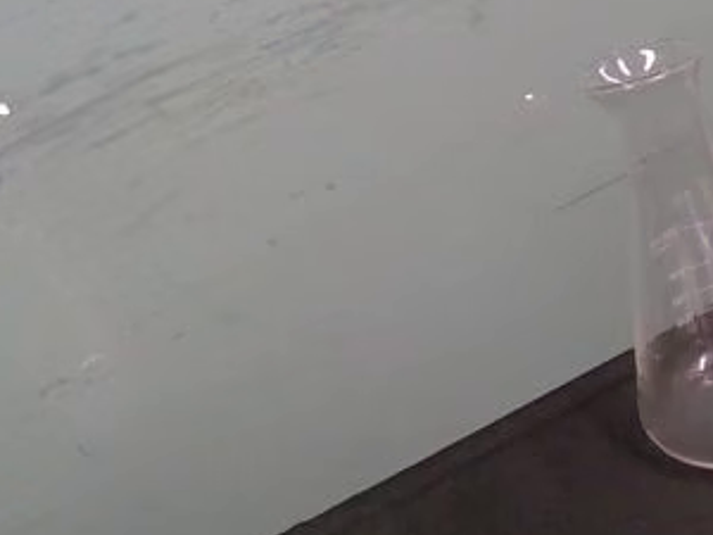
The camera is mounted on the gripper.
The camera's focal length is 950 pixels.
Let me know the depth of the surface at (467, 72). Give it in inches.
23.7 inches

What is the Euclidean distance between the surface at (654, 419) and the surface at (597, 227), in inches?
12.6 inches

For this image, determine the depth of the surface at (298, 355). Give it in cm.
64.2 centimeters

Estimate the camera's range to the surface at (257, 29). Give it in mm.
577 millimeters

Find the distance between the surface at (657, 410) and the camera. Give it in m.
0.338 meters

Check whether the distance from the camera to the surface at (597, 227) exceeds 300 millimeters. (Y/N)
Y

